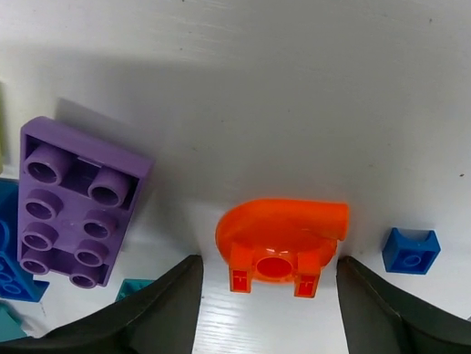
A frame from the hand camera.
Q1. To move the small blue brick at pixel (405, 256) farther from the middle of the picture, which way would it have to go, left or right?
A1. right

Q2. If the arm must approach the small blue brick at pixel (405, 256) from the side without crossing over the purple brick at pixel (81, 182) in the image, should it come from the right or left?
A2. right

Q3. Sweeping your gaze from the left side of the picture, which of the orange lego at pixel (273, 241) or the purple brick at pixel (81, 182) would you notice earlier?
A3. the purple brick

